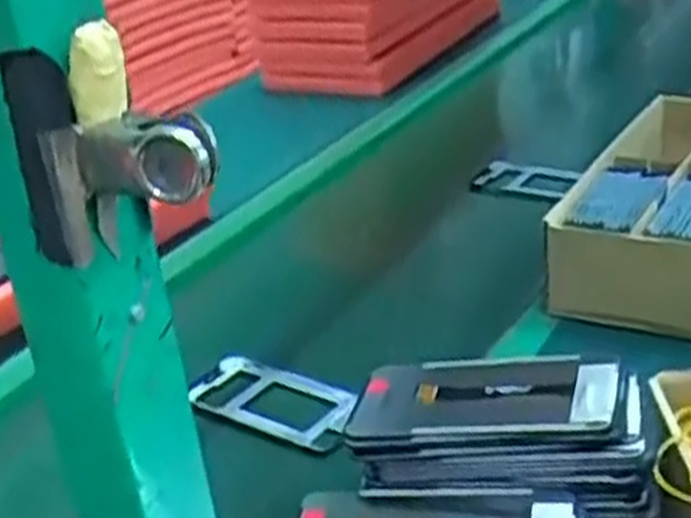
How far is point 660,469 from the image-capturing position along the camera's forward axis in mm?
534

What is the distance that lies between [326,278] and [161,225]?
56.9cm

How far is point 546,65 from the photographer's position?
2.144 m

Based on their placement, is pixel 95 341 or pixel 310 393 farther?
pixel 310 393

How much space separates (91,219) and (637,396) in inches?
14.58

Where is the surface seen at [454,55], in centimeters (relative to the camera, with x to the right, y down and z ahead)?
(16.3, -30.6, 147.4)

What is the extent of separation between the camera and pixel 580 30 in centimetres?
229.6

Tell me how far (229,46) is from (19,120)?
91.50 inches

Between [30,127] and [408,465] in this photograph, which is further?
[408,465]

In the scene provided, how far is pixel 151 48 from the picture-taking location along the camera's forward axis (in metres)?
2.703

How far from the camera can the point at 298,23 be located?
147.0cm

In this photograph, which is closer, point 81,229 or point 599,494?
point 81,229

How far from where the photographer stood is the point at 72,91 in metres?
0.318

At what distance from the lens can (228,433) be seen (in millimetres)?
763

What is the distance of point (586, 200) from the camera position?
0.883m

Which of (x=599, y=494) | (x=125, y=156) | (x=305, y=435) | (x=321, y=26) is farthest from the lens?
(x=321, y=26)

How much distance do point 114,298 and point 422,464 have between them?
0.880ft

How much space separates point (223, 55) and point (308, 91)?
1127 millimetres

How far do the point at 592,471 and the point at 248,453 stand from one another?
308mm

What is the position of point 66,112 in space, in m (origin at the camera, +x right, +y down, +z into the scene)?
(-0.091, -0.048, 0.317)

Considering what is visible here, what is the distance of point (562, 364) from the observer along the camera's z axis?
1.941 ft

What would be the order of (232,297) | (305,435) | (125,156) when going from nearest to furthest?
(125,156) < (305,435) < (232,297)

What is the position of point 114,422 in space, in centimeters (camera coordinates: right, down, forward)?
(-8.9, 6.3, 37.4)
